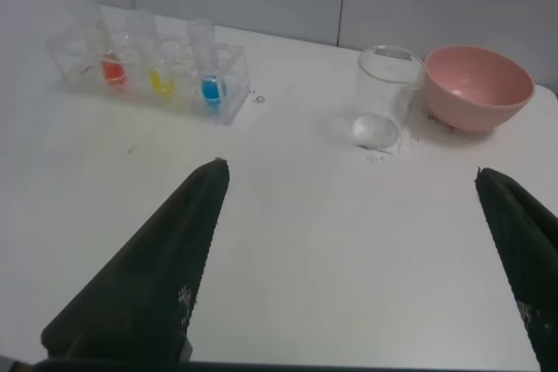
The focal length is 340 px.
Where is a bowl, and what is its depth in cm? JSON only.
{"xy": [478, 86], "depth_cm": 50.7}
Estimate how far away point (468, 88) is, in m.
0.509
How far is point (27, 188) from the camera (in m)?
0.378
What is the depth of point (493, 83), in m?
0.500
